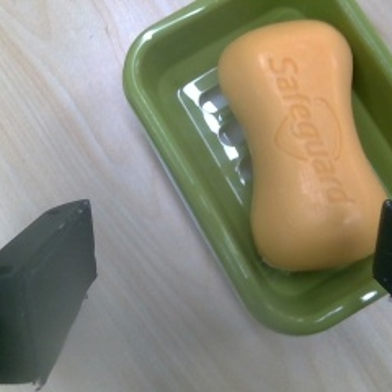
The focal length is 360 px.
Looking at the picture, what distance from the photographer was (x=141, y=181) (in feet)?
0.547

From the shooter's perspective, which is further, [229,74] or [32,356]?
[229,74]

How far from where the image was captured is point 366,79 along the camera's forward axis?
0.138m

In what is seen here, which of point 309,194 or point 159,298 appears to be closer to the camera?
point 309,194

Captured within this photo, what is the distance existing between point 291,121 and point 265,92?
0.046ft

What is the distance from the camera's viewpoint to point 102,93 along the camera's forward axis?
173 mm

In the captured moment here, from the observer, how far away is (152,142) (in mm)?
134

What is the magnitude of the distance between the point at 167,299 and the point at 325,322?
0.070 meters

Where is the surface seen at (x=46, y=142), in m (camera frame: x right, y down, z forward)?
(-0.072, -0.026, 0.172)

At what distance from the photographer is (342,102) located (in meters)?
0.123

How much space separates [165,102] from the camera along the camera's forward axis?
15.2cm

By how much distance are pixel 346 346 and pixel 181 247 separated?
0.084m

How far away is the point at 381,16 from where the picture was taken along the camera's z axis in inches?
6.59

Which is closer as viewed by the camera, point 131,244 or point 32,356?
point 32,356

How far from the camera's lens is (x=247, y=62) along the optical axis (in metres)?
0.127

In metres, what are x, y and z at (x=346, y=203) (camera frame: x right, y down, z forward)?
(0.050, 0.002, 0.117)

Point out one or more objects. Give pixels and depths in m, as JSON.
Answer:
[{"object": "green soap dish", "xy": [160, 74], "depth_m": 0.149}, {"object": "orange soap bar", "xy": [299, 147], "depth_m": 0.120}]

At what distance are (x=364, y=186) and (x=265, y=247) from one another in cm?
4.0
